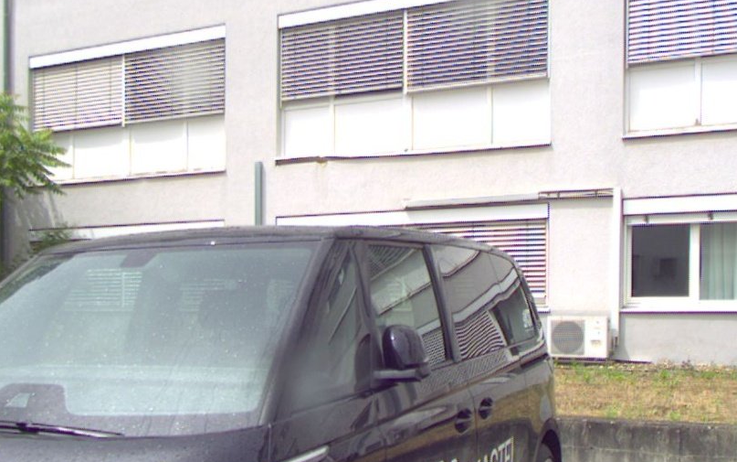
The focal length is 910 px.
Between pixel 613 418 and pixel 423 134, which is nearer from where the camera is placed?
pixel 613 418

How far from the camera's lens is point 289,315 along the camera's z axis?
2.93 m

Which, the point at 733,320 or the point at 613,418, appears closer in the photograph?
the point at 613,418

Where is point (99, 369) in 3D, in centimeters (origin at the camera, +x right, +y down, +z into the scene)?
(-132, 65, 432)

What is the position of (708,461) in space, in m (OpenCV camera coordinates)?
(2.41, 1.59, 6.50)

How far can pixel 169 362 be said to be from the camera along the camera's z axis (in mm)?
4644

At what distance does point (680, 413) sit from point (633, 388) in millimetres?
1994

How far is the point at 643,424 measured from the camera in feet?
22.0

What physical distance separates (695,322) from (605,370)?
180 centimetres

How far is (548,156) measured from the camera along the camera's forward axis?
12.7 metres

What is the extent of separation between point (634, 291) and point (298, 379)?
1022cm

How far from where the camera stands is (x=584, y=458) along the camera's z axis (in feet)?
22.5

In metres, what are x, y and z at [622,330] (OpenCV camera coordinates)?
(3.32, 1.28, 12.10)

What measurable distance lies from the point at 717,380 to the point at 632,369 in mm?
1392

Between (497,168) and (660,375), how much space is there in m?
3.99

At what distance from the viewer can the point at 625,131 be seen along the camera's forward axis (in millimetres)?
12295

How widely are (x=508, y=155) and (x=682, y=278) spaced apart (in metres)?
2.81

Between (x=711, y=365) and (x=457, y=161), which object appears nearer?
(x=711, y=365)

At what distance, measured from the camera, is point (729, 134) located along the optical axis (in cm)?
1184

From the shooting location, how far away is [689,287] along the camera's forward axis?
12.0 meters

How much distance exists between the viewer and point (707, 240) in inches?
480

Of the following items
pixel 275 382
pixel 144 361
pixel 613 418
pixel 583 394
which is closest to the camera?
pixel 275 382

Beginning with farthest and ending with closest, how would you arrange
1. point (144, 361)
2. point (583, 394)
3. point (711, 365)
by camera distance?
point (711, 365), point (583, 394), point (144, 361)
